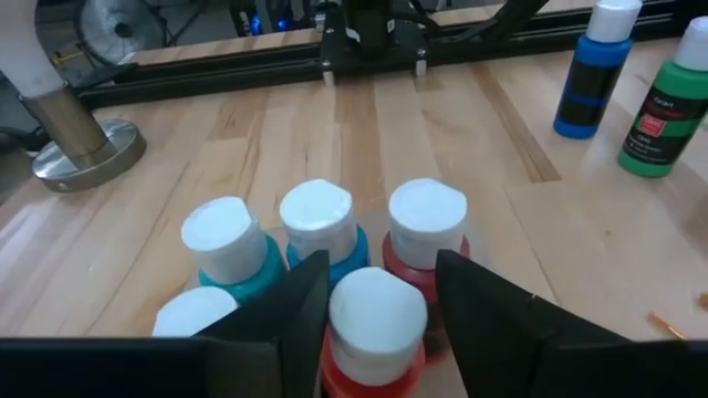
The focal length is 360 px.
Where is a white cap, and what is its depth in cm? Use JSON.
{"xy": [225, 242], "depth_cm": 12.0}
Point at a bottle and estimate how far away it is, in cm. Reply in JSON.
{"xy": [603, 43], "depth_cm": 24.9}
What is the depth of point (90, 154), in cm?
33.8
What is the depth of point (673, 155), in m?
0.241
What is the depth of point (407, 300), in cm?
9.6
